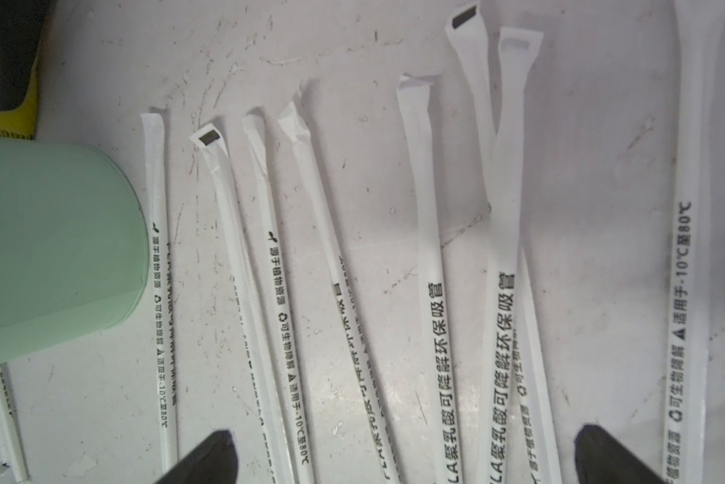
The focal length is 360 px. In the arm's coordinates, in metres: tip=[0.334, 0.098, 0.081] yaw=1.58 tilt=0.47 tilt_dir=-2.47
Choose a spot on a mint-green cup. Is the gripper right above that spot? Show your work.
Mint-green cup: pixel (21, 237)
Going straight down, the gripper lands at: (447, 356)
Error right in the picture ≈ -0.175 m
Error up in the picture ≈ 0.047 m
Picture right, in the arm's axes = (cos(yaw), sin(yaw)) = (cos(1.58), sin(1.58)) = (-0.009, 1.000)
Picture up, in the arm's axes = (-sin(yaw), cos(yaw)) = (-1.000, -0.009)
Move = error right * picture right + error up * picture up = -0.175 * (-0.009, 1.000) + 0.047 * (-1.000, -0.009) = (-0.045, -0.175) m
Goal = tip + move = (0.334, 0.098) + (-0.045, -0.175) = (0.289, -0.077) m
Length of the move = sqrt((-0.045)^2 + (-0.175)^2) = 0.181 m
Lined up (within 0.02 m)? 0.181 >= 0.02, so no
